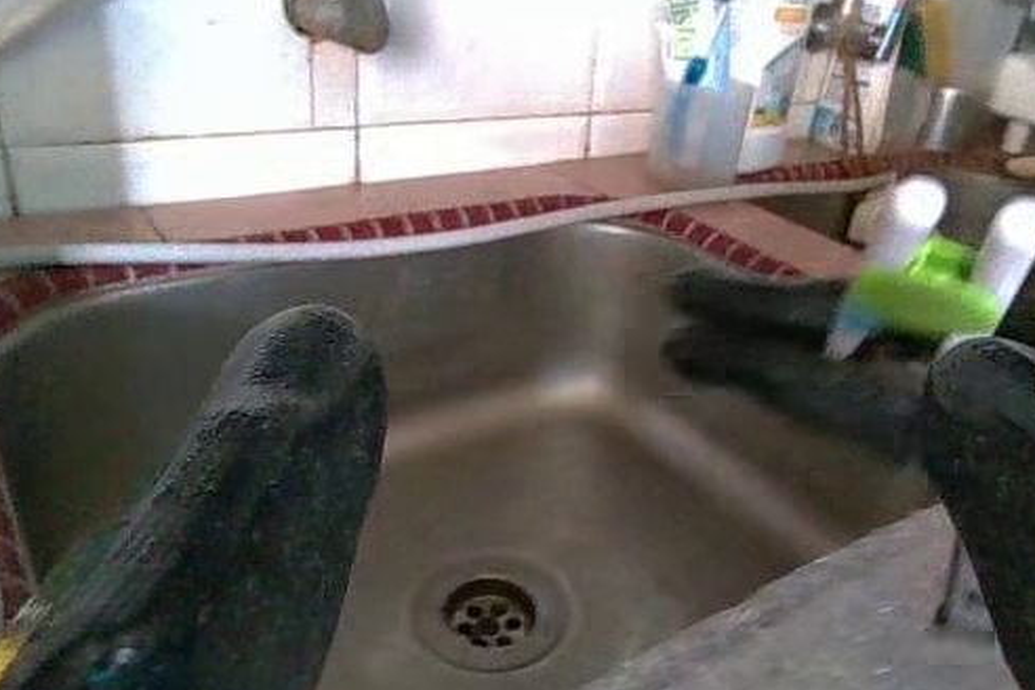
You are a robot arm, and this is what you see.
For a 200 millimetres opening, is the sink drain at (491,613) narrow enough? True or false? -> true
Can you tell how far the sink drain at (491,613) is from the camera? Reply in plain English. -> The camera is separated from the sink drain at (491,613) by 456 millimetres.
